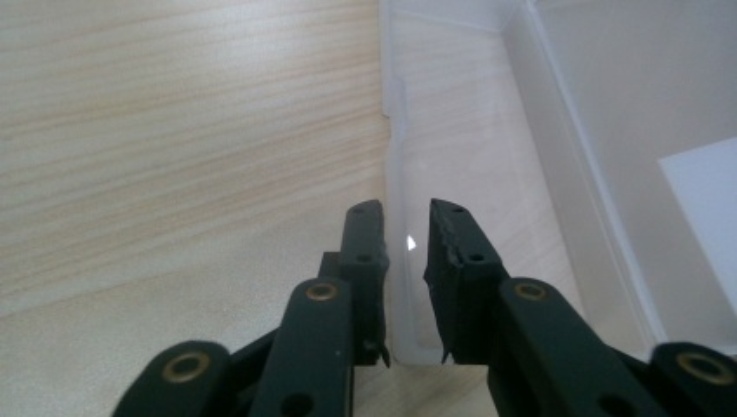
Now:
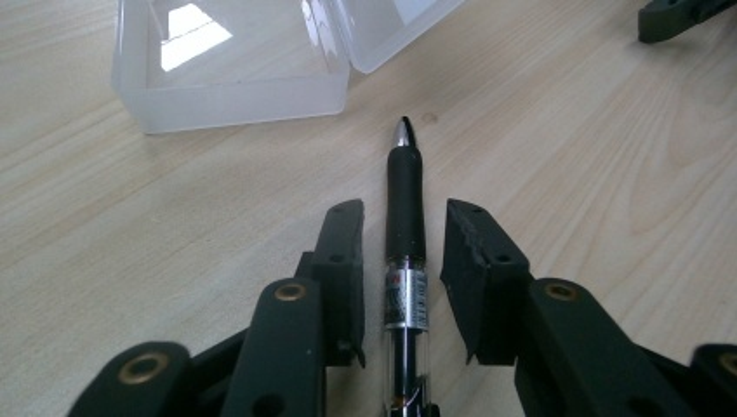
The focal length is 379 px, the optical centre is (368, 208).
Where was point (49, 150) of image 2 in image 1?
hidden
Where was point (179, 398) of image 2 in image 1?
on the gripper
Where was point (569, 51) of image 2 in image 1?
out of view
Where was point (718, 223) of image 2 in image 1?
out of view
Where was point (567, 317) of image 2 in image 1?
on the gripper
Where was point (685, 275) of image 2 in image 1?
out of view
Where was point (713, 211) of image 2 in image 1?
out of view
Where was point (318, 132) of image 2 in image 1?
hidden
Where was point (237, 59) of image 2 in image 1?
hidden
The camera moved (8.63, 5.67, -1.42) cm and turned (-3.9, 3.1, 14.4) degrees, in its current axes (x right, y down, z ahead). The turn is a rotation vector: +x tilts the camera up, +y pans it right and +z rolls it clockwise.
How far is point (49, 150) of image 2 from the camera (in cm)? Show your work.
Same point in image 1: hidden, so can't triangulate
Estimated depth ≈ 11.9 cm
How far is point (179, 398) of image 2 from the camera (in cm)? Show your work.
Same point in image 1: it moves with the camera, so can't triangulate
Estimated depth ≈ 5.3 cm
